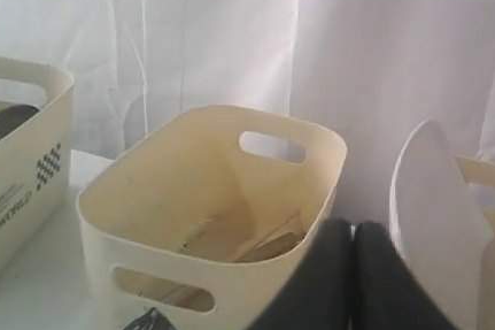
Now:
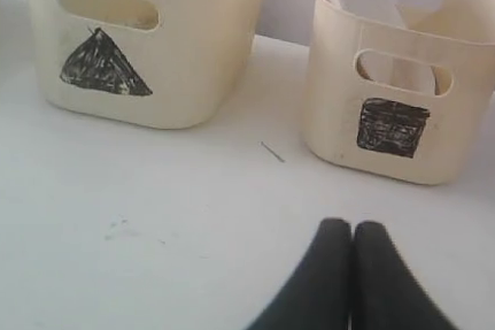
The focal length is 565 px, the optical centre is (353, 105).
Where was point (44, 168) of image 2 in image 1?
out of view
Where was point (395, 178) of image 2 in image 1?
out of view
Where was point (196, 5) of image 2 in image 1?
[256, 287]
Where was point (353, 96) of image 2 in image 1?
out of view
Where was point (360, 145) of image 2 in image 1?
out of view
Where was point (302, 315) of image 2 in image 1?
on the gripper
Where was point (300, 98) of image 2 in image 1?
hidden
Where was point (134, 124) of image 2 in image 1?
out of view
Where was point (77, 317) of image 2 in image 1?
out of view
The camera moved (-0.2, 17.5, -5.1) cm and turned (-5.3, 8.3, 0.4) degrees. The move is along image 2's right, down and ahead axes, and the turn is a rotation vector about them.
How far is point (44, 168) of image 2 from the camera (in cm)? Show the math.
Match in image 1: out of view, so can't triangulate
Estimated depth ≈ 44.5 cm
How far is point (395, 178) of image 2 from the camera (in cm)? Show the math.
Match in image 1: out of view, so can't triangulate
Estimated depth ≈ 53.3 cm
